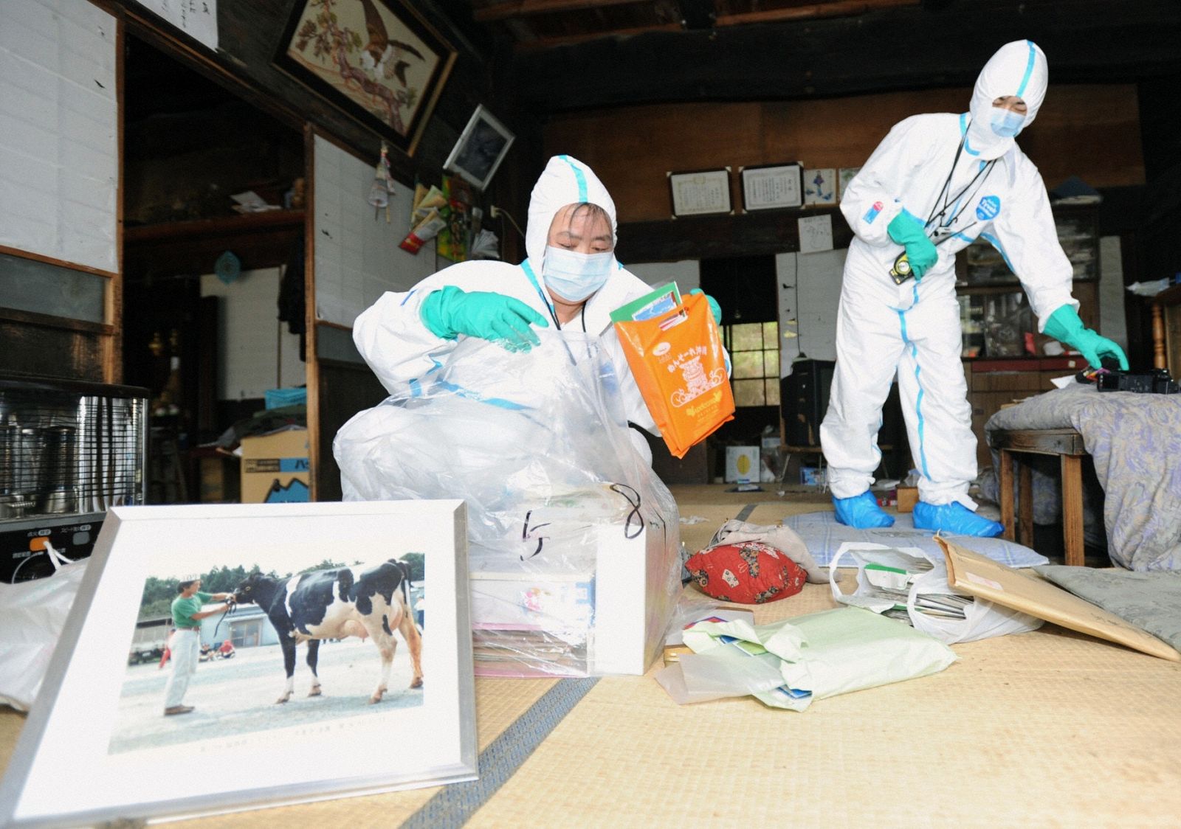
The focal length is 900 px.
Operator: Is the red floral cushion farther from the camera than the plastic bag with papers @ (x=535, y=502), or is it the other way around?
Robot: the red floral cushion
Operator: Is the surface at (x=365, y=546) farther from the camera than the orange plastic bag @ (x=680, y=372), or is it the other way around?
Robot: the orange plastic bag @ (x=680, y=372)
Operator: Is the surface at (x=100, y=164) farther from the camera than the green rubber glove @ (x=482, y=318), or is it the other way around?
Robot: the surface at (x=100, y=164)
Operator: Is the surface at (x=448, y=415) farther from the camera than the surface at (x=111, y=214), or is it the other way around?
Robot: the surface at (x=111, y=214)
